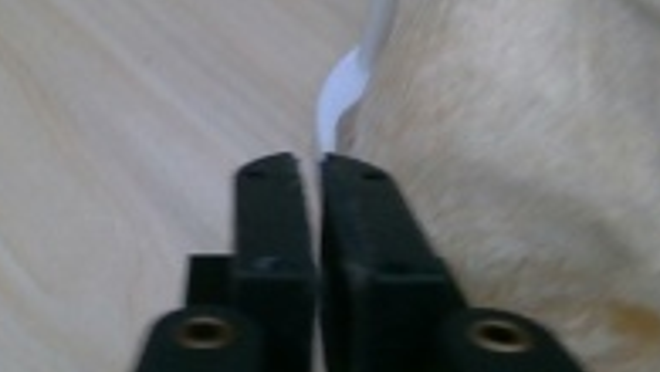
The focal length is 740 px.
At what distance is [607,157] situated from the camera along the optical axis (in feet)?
0.413

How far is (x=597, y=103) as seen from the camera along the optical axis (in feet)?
0.428

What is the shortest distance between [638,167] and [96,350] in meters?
0.120

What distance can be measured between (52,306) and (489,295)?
0.113m

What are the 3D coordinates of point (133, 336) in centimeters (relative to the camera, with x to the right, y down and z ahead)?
(-4.7, 3.6, 17.1)

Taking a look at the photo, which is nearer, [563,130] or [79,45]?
[563,130]

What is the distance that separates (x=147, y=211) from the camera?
0.621 ft

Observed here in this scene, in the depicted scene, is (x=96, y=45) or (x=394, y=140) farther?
(x=96, y=45)

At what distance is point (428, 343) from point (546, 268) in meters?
0.049

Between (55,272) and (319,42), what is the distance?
10.4 cm

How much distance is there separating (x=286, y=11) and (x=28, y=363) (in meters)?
0.130

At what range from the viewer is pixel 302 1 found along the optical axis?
23.4cm

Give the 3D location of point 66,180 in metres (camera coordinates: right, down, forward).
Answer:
(-0.071, -0.001, 0.191)

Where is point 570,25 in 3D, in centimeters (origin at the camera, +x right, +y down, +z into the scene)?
(4.2, -2.9, 13.7)

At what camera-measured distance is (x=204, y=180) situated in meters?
0.196

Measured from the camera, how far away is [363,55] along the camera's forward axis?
199 mm

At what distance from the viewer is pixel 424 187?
11.3 centimetres

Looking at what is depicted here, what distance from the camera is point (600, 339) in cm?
11.7

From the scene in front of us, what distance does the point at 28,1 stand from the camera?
224mm

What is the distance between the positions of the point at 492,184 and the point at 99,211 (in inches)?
4.43
